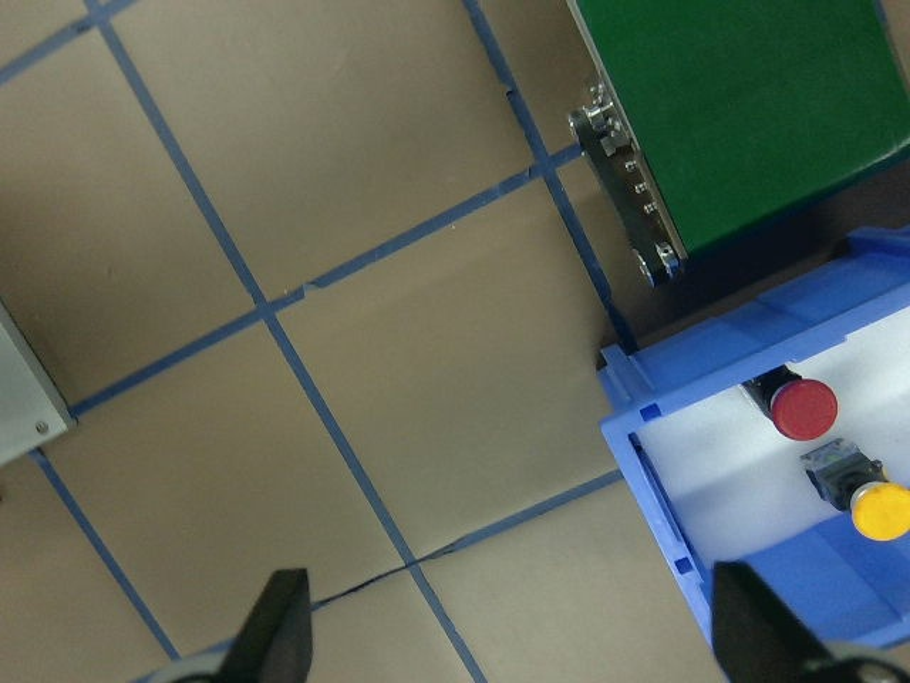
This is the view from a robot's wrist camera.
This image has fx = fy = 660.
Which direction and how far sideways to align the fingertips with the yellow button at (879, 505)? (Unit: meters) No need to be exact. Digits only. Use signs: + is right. +0.25
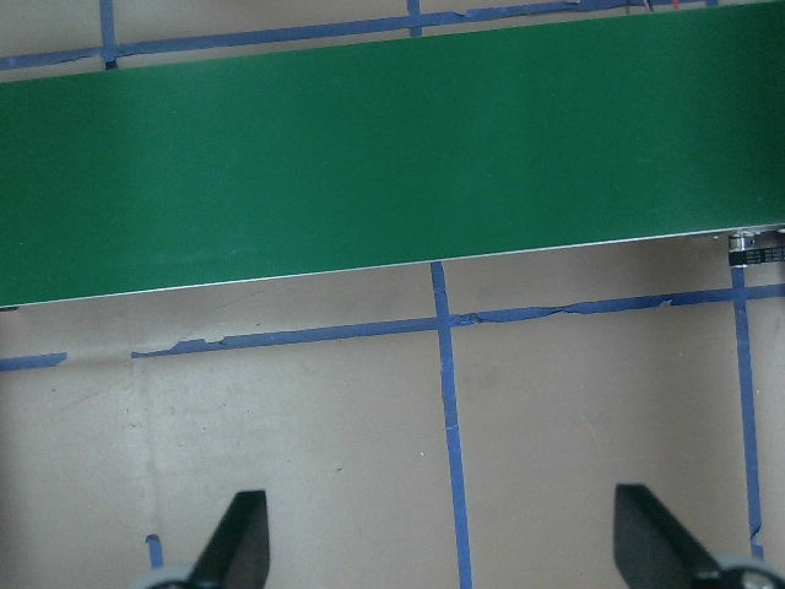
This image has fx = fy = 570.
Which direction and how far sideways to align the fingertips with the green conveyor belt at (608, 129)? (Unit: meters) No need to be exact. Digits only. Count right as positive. +0.13
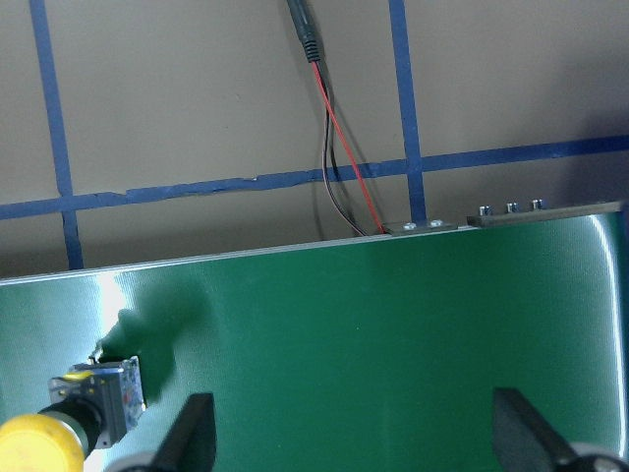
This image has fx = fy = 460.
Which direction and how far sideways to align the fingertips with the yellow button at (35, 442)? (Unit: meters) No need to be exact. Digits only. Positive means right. -0.13
